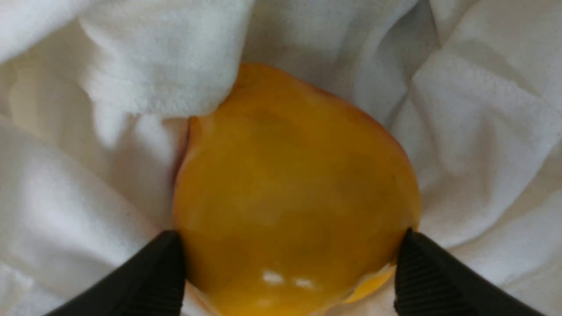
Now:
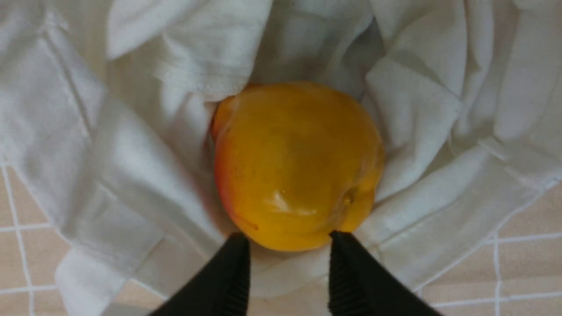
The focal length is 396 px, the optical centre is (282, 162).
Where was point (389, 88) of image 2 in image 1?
[448, 96]
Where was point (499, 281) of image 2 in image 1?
out of view
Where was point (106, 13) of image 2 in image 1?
out of view
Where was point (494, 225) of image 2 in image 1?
out of view
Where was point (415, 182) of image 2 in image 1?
[485, 234]
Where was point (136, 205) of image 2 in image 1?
[65, 290]
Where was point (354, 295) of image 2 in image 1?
on the gripper
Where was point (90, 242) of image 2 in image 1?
out of view
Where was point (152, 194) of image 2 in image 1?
[93, 268]
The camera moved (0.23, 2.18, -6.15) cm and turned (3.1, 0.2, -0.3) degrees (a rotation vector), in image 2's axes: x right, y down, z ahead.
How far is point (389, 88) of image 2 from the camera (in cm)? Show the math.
Same point in image 1: (448, 96)
Lens distortion: small
With the camera's turn undone = (448, 96) rotated by (-3.1, -0.2, 0.3) degrees = (445, 119)
Parallax in x = 445 - 389 = 56 px
Pixels from centre = 445 - 282 = 163 px
Depth = (focal length * move right - pixels from centre * move ahead) / parallax = (396 * 0.23 - 163 * (-6.15)) / 56 = (91.08 - (-1002.45)) / 56 = 1093.53 / 56 = 19.5 cm
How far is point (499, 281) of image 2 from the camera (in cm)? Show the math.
Same point in image 1: out of view, so can't triangulate
Estimated depth ≈ 24.5 cm
